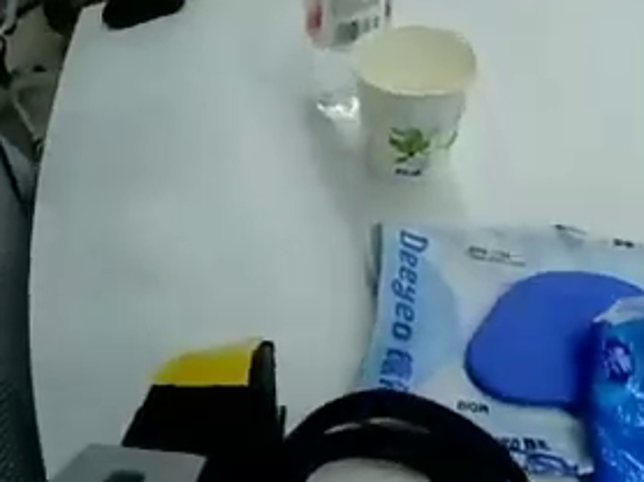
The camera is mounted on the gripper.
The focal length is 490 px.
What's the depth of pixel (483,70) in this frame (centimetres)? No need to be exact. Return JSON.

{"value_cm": 37}

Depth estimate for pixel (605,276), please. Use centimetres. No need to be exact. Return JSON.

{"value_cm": 23}

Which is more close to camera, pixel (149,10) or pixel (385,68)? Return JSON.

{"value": "pixel (385,68)"}

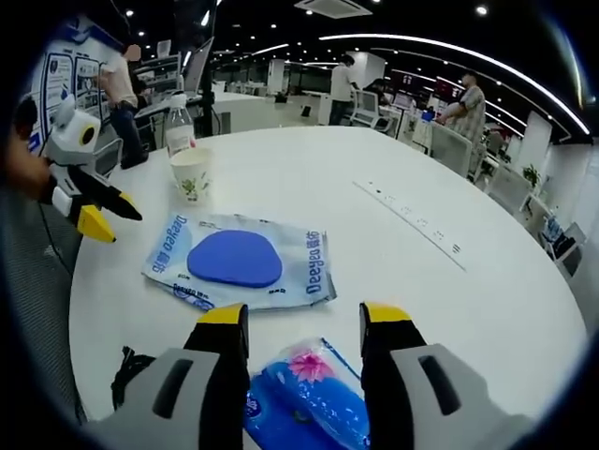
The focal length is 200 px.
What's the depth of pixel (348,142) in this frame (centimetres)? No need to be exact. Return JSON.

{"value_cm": 67}

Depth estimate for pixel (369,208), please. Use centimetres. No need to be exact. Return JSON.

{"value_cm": 34}

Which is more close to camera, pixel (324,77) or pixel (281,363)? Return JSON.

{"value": "pixel (281,363)"}

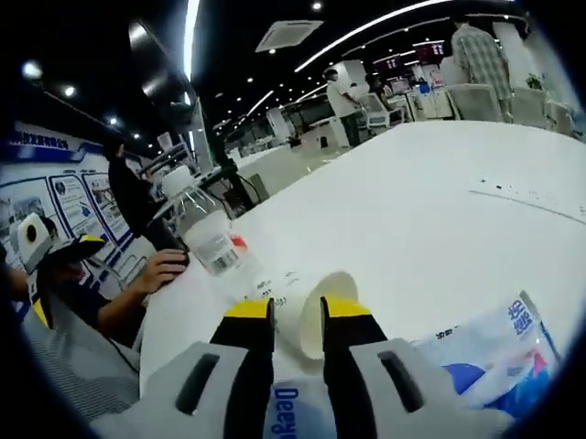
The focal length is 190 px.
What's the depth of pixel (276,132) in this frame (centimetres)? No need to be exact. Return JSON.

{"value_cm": 519}

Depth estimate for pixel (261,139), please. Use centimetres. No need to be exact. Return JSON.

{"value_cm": 516}

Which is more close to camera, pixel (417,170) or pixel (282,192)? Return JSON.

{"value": "pixel (417,170)"}

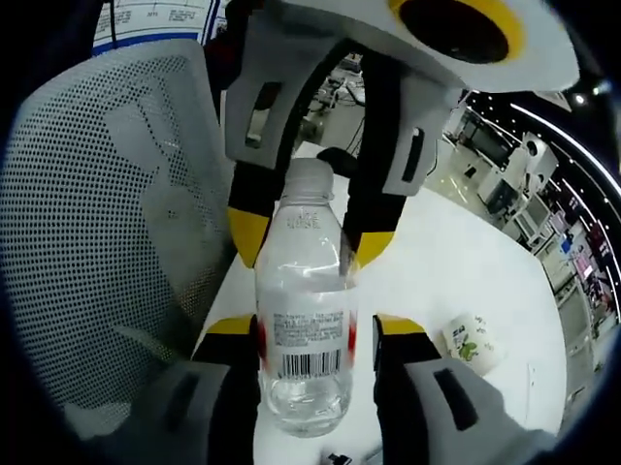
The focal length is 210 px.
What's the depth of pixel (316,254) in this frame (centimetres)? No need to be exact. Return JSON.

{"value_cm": 9}

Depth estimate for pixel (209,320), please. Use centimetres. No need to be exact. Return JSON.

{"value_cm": 15}

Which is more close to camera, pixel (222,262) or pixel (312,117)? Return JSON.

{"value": "pixel (222,262)"}

